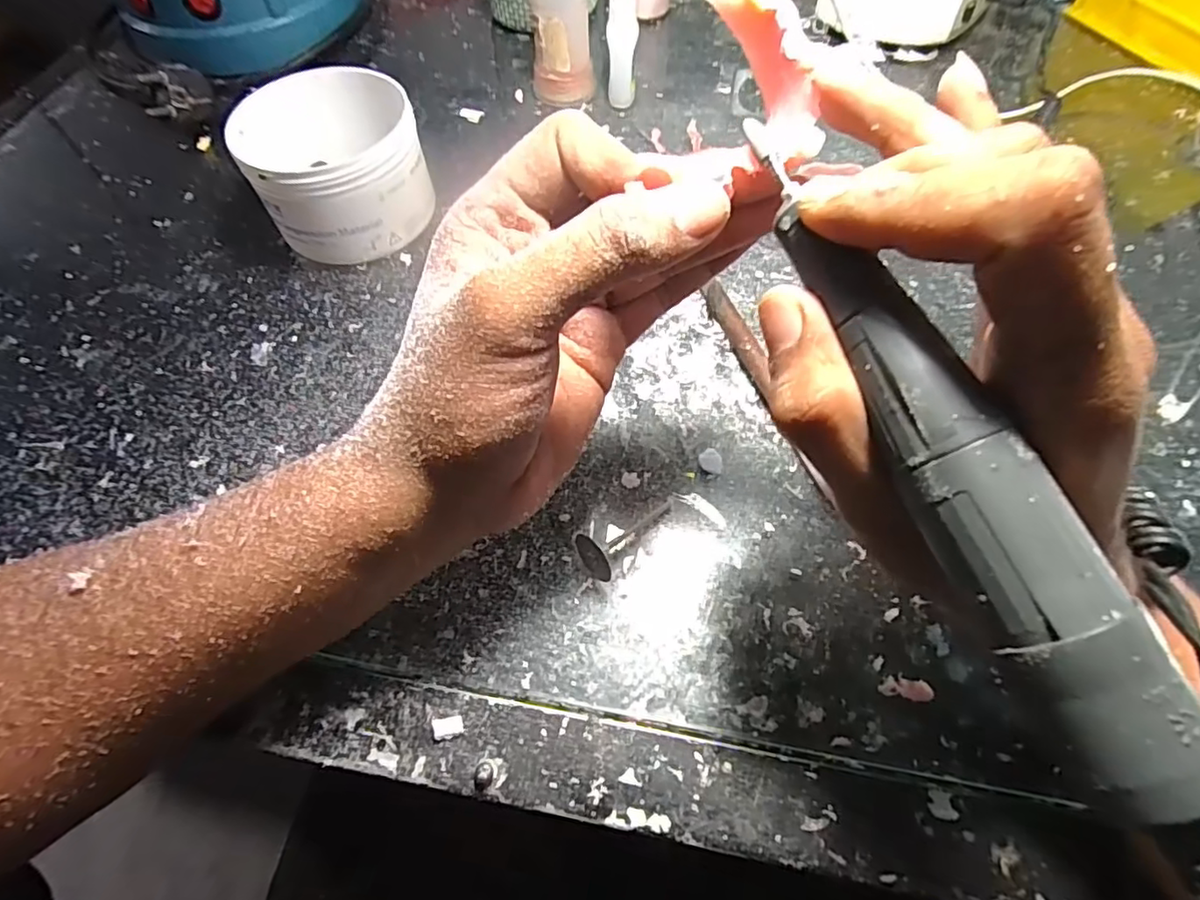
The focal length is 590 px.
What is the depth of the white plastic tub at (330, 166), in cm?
32.5
